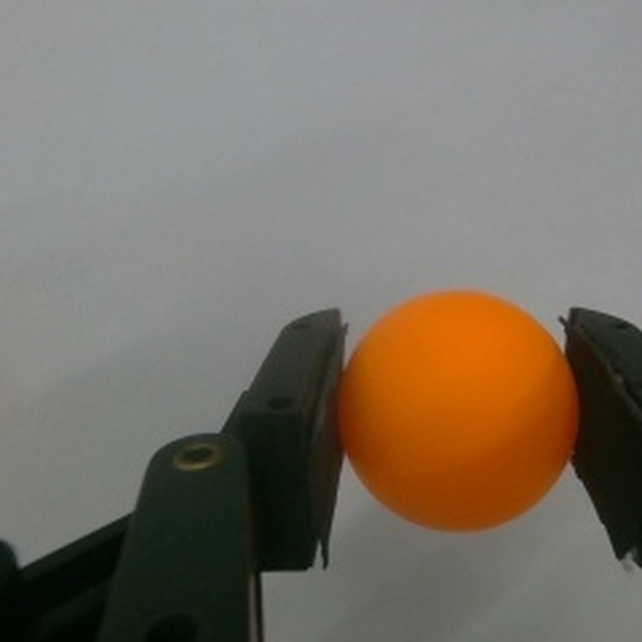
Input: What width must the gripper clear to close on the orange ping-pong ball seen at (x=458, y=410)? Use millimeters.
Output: 36 mm
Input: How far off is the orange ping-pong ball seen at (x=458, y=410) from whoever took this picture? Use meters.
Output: 0.081 m
